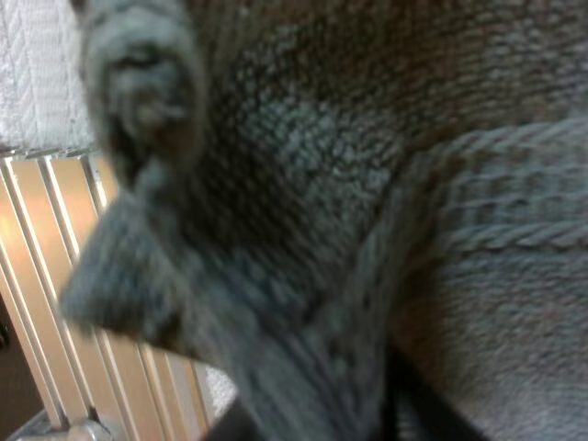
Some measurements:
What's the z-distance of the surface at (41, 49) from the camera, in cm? 14.0 cm.
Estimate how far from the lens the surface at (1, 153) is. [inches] 6.3 in.
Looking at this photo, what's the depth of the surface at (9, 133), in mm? 155 mm.
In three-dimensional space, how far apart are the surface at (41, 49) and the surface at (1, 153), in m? 0.037 m.
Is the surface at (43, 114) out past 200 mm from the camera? No.
